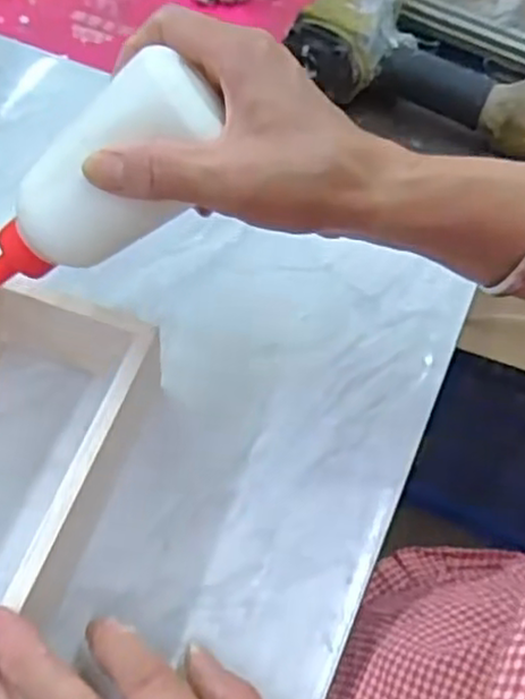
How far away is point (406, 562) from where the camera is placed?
0.466 meters

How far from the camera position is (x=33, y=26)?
629mm

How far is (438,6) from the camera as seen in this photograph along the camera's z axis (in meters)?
0.626

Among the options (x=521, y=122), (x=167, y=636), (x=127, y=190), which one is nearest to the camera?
(x=127, y=190)

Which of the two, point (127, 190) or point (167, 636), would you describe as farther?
point (167, 636)

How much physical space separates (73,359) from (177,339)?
0.200ft

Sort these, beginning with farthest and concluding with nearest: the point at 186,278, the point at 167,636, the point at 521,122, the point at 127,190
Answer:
the point at 521,122
the point at 186,278
the point at 167,636
the point at 127,190

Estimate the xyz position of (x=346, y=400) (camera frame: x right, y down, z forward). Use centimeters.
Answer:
(4.5, 2.8, 42.7)

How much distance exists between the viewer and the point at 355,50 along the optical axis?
20.91 inches

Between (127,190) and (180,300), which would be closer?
(127,190)

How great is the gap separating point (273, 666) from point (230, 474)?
92 mm

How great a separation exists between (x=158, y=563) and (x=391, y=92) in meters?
0.375

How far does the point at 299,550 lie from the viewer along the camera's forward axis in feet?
1.251

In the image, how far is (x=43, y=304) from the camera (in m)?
0.380

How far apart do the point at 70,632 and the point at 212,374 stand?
0.151m

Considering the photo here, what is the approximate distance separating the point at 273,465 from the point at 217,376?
6.0 centimetres

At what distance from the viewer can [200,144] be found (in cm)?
29.7

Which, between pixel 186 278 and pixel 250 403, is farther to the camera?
pixel 186 278

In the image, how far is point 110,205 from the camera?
31.8 cm

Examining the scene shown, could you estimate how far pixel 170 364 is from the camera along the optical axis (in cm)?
42.6

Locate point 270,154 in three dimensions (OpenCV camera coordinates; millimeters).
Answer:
(3, -76, 297)

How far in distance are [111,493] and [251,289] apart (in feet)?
0.480

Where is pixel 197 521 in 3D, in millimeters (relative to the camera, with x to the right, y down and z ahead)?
(-32, 85, 383)
